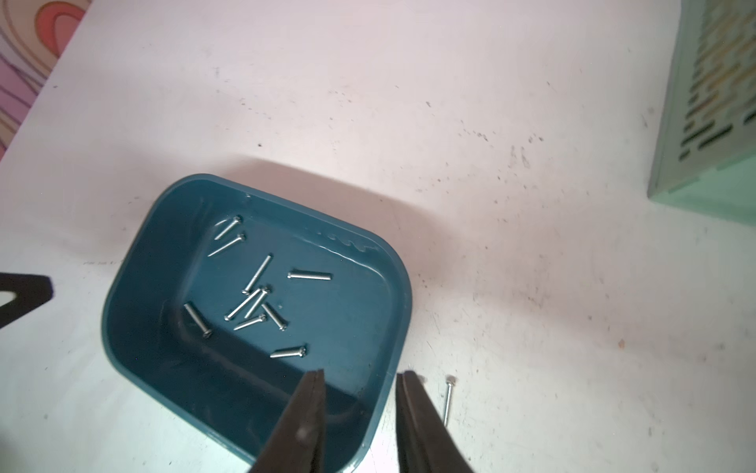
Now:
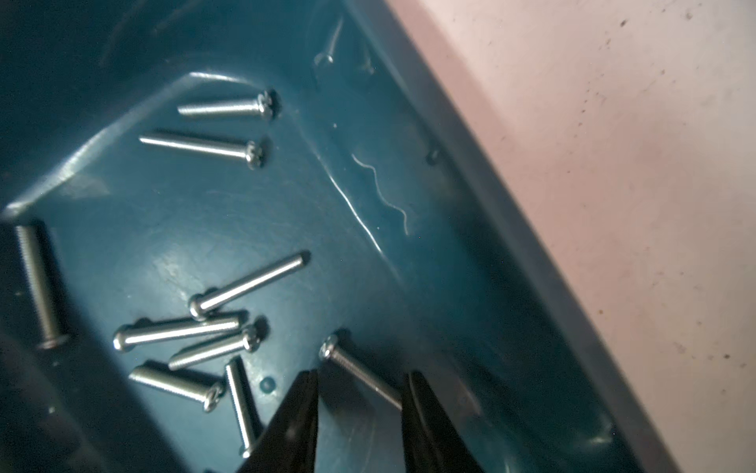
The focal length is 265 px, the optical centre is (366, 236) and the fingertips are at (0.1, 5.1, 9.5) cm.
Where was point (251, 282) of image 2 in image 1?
[258, 273]
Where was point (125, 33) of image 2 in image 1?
[194, 227]
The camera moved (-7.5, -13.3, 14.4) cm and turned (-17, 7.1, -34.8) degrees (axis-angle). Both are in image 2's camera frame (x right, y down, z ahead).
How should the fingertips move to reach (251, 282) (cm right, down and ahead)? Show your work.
In image 1: (258, 273)
Lens distortion: small
Corrected for the turn = (258, 273) rotated by (17, -7.1, 34.8) degrees = (236, 112)
Shift in y = 112 - 282 = -170 px
Pixels from centre = 112 - 236 = -124 px
Depth = (focal length · move down - pixels from centre · move ahead) / shift = (265 · (-13.3) - (-124) · 14.4) / (-170) = (-3524.5 - (-1785.6)) / (-170) = -1738.9 / (-170) = 10.2 cm
Right of the camera = (x - centre x) · depth / focal length = (251 - 366) · 10.2 / 265 = -4.4 cm
Down from the camera = (y - centre y) · depth / focal length = (282 - 236) · 10.2 / 265 = 1.8 cm
Offset = (right, down, depth) - fingertips = (-4.4, 1.8, 10.2) - (0.1, 5.1, 9.5) = (-4.5, -3.3, 0.7) cm
Between the fingers? no
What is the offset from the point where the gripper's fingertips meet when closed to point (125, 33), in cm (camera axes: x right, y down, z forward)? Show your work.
In image 1: (194, 227)
Lens distortion: small
Corrected for the turn = (194, 227) rotated by (17, -7.1, 34.8) degrees = (191, 11)
Shift in x = 191 - 125 = 66 px
Pixels from centre = 191 - 366 = -175 px
Depth = (focal length · move right - pixels from centre · move ahead) / shift = (265 · (-7.5) - (-175) · 14.4) / 66 = (-1987.5 - (-2520)) / 66 = 532.5 / 66 = 8.1 cm
Right of the camera ≈ -7.4 cm
Down from the camera ≈ -5.9 cm
Offset = (right, down, depth) - fingertips = (-7.4, -5.9, 8.1) - (0.1, 5.1, 9.5) = (-7.5, -11.0, -1.4) cm
Between the fingers? no
